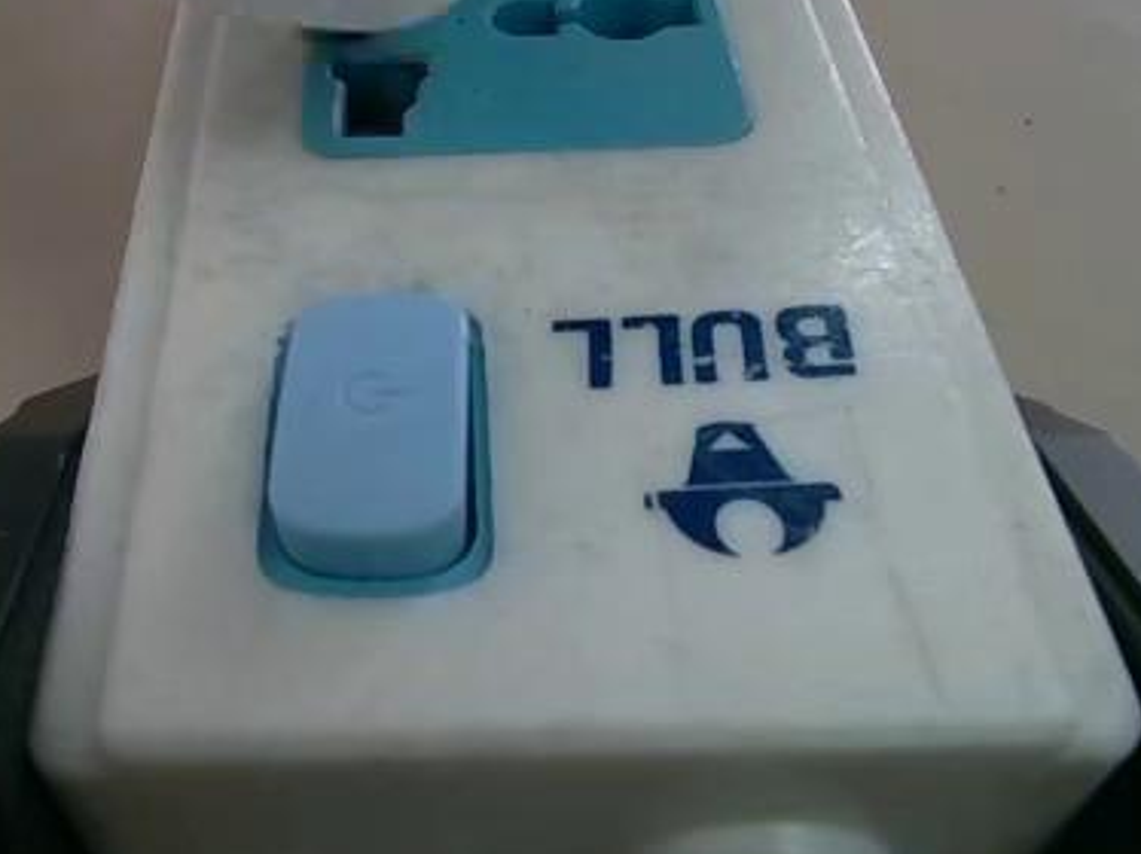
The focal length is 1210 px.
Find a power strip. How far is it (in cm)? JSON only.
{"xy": [776, 645], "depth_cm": 6.1}
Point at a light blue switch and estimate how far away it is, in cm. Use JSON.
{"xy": [370, 431], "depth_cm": 6.7}
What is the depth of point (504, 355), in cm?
7.4
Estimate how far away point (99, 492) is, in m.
0.070
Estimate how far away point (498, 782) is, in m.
0.061
